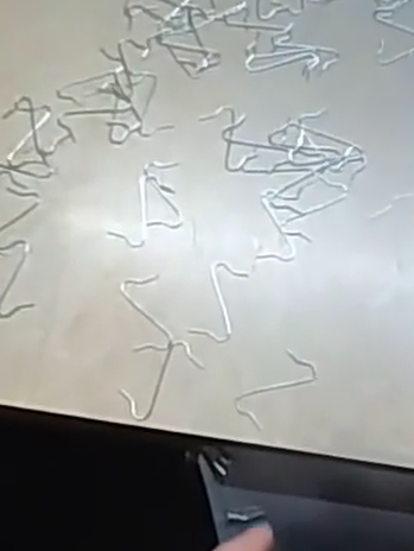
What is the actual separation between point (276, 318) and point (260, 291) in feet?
0.05

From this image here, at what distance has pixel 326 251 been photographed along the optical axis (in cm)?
38.1

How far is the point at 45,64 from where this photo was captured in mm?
433

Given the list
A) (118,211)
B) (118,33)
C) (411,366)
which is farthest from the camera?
(118,33)

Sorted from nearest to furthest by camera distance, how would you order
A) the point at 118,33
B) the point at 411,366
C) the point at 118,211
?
1. the point at 411,366
2. the point at 118,211
3. the point at 118,33

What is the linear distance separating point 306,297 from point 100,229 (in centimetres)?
9.9

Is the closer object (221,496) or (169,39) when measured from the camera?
(221,496)

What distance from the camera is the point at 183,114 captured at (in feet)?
1.37

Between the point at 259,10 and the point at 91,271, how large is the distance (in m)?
0.16

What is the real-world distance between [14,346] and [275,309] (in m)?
0.11

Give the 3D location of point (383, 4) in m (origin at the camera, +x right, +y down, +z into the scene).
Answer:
(0.092, -0.142, 0.434)

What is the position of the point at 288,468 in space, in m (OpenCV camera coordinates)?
(0.034, 0.080, 0.364)

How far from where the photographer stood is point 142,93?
42.3cm

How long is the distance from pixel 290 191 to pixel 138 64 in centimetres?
10.5

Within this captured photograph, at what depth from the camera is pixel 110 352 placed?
0.37 meters

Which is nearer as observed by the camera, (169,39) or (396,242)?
(396,242)

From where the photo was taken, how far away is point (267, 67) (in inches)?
16.70

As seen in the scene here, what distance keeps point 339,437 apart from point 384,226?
0.10 m

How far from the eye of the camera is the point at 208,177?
0.40 m

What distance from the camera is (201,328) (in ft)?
1.22

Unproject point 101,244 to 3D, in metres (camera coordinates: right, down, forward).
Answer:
(-0.047, -0.014, 0.393)

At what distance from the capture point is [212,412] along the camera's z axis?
356 millimetres
